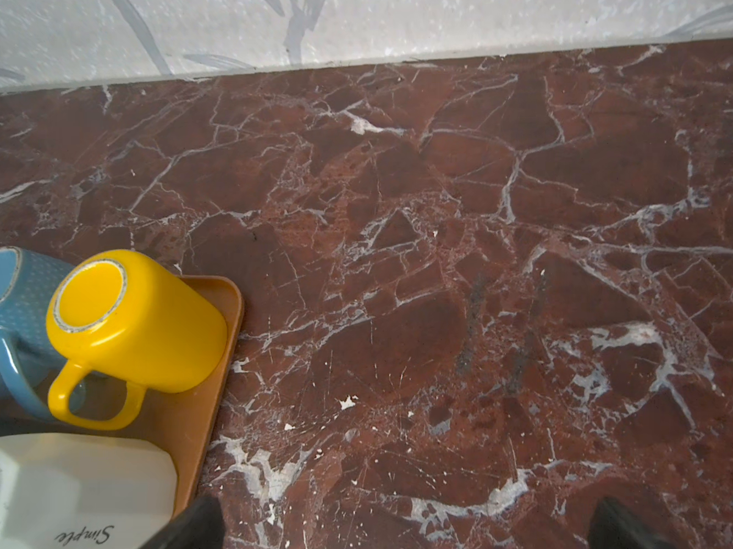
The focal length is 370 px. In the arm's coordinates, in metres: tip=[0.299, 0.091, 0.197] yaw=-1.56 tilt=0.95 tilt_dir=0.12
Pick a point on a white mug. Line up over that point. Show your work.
White mug: pixel (42, 508)
Where the gripper would land: (437, 509)
Error right in the image ≈ -0.201 m
Error up in the image ≈ 0.001 m
Image right, in the arm's axes = (cos(yaw), sin(yaw)) = (cos(-1.56), sin(-1.56)) = (0.011, -1.000)
Image up, in the arm's axes = (-sin(yaw), cos(yaw)) = (1.000, 0.011)
Move = error right × image right + error up × image up = -0.201 × (0.011, -1.000) + 0.001 × (1.000, 0.011) = (-0.001, 0.201) m
Goal = tip + move = (0.299, 0.091) + (-0.001, 0.201) = (0.298, 0.292) m
Length of the move = √((-0.001)² + 0.201²) = 0.201 m
Lined up before moving (within 0.02 m)? 0.201 ≥ 0.02, so no
